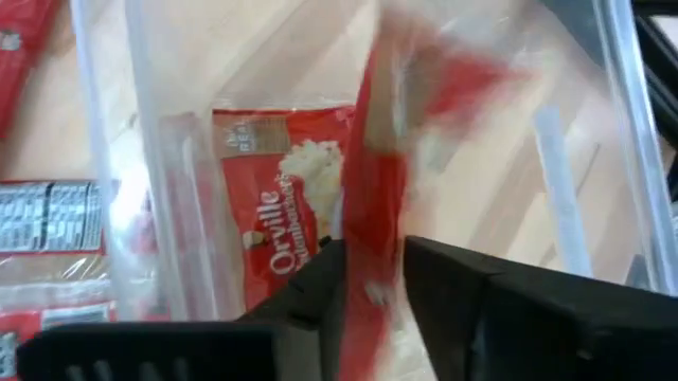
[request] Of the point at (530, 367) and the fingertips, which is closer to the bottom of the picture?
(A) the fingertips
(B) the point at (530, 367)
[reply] B
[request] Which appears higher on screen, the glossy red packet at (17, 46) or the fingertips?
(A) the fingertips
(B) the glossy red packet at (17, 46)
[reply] B
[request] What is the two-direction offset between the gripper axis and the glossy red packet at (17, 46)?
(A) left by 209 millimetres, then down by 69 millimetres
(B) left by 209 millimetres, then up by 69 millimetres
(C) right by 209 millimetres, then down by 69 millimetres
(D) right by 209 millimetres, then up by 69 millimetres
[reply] B
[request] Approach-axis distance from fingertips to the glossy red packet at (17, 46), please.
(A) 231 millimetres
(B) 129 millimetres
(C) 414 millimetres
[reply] B
